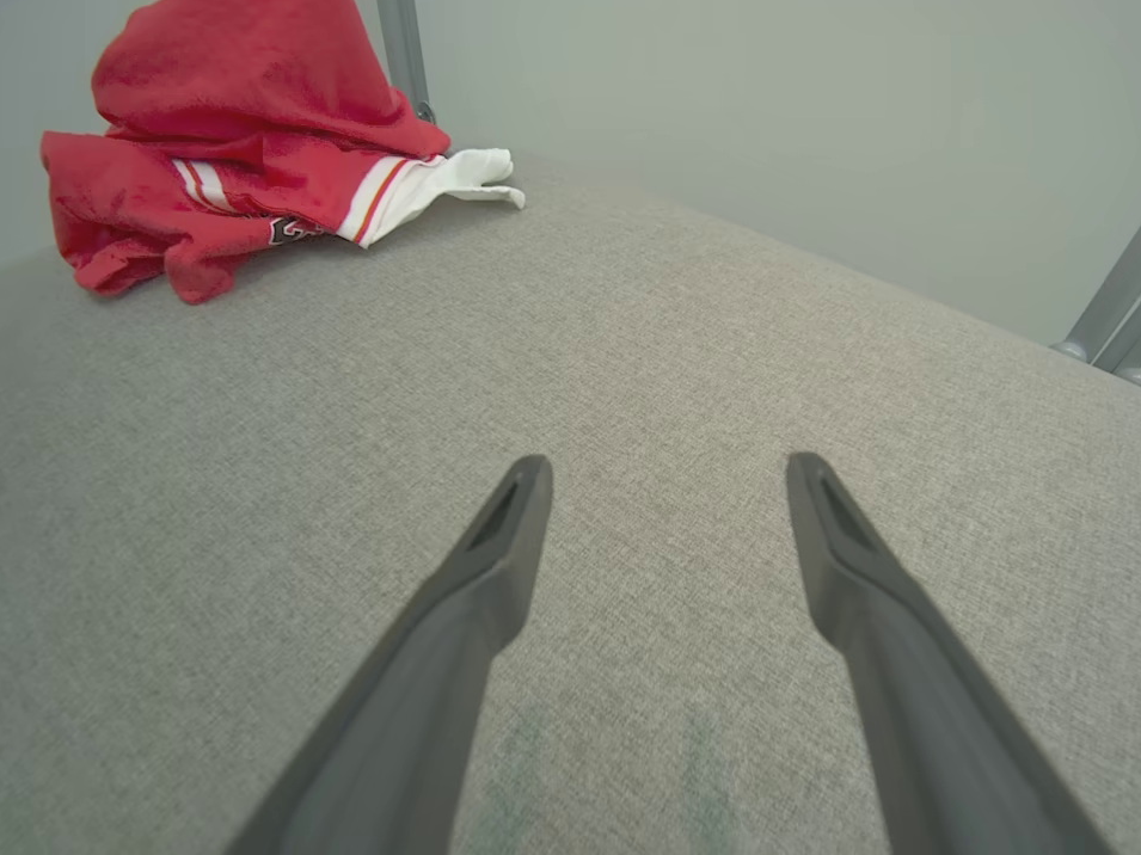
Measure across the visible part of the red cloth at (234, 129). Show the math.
Physical size ≈ 18.7 cm
Endpoints: (50, 198), (383, 74)
Size in the image = √((383 − 50)² + (198 − 74)²) = 355 px
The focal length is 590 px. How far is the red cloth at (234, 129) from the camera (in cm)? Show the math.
Depth = focal length × physical size / size in the image = 590 × 18.7 / 355 = 31.1 cm
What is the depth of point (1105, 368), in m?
0.579
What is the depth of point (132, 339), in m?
0.277
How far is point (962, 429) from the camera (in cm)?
26.6
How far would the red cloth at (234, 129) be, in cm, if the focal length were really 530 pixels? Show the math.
Depth = focal length × physical size / size in the image = 530 × 18.7 / 355 = 27.9 cm
